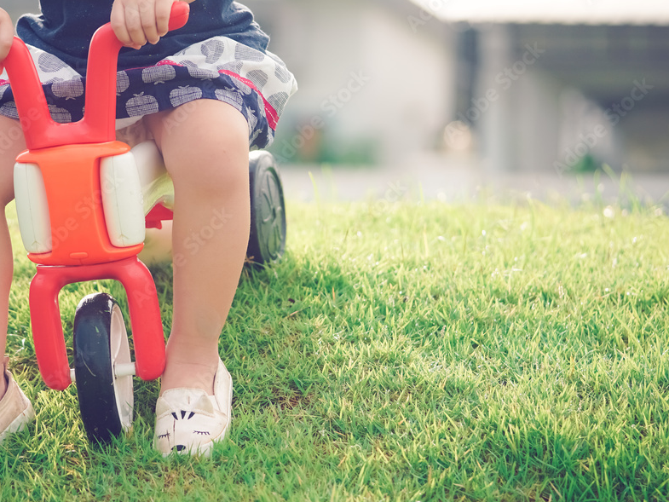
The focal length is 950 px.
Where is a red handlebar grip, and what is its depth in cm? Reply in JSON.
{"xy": [95, 85], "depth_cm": 105.1}
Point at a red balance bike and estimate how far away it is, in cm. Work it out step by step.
Location: (101, 231)
Edges: (95, 33), (125, 429)
Size in pixels = √((125 − 95)² + (429 − 33)²) = 397 px
Actual size ≈ 44.0 cm
Distance = focal length × actual size / size in pixels = 950 × 44.0 / 397 = 105.3 cm
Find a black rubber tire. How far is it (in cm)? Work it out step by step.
Location: (99, 368)
Edges: (97, 293), (107, 441)
Size in pixels = √((107 − 97)² + (441 − 293)²) = 148 px
Actual size ≈ 16.8 cm
Distance = focal length × actual size / size in pixels = 950 × 16.8 / 148 = 107.8 cm
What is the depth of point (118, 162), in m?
1.041
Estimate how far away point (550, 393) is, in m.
1.167
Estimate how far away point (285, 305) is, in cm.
143.1
